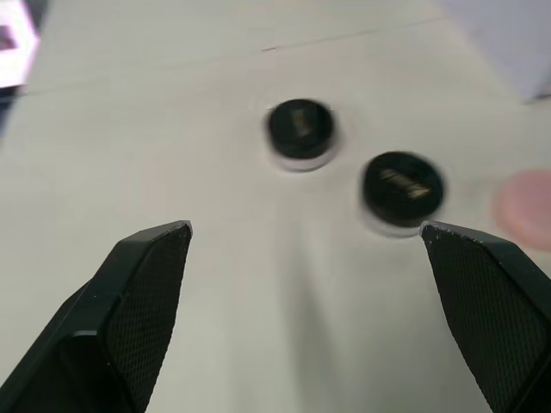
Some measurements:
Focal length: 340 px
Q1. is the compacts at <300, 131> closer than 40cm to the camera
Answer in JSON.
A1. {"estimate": true}

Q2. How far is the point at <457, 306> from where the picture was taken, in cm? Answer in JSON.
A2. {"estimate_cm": 8.1}

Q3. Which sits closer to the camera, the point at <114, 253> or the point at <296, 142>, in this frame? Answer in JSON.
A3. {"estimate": "point at <114, 253>"}

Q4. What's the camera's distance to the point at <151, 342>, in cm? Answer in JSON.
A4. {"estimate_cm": 7.0}

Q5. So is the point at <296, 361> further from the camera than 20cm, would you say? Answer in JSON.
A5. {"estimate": false}

